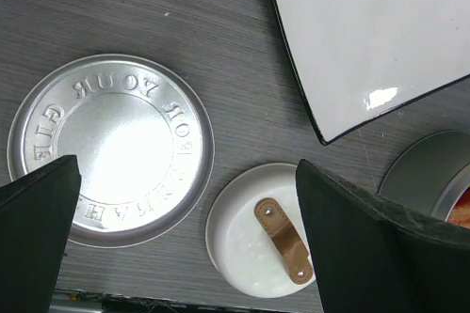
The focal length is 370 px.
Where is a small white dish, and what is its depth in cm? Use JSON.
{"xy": [241, 250], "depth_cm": 27.4}
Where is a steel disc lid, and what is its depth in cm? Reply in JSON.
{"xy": [118, 111], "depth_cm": 25.7}
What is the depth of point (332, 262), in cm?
11.1
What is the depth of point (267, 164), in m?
0.290
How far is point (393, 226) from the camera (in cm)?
8.0
